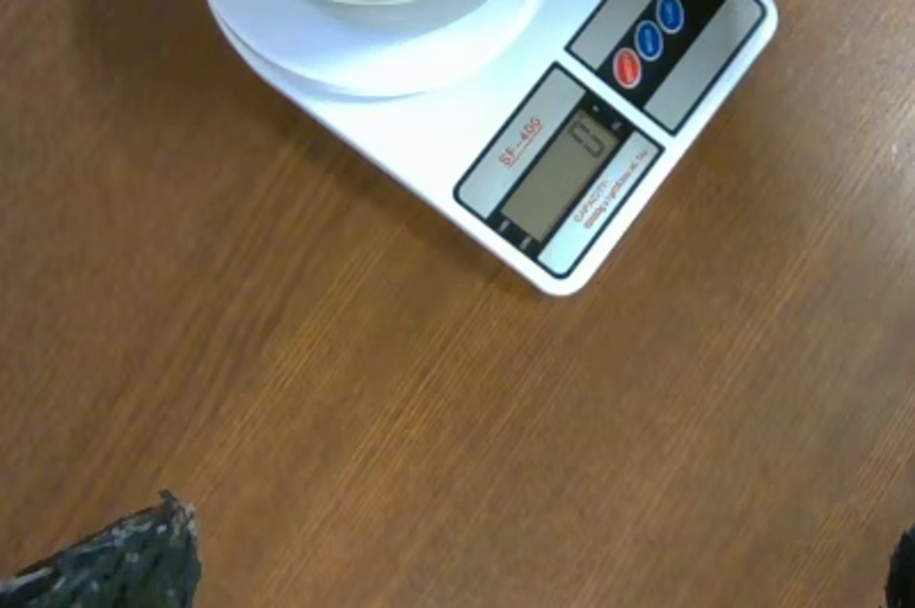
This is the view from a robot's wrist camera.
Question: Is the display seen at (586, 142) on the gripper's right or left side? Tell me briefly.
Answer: Right.

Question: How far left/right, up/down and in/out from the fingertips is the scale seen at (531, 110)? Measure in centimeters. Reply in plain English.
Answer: 0.9 cm to the left, 0.9 cm up and 22.1 cm forward in the gripper frame.

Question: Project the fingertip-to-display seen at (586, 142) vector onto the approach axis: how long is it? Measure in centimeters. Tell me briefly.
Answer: 21.8 cm in the pointing direction.

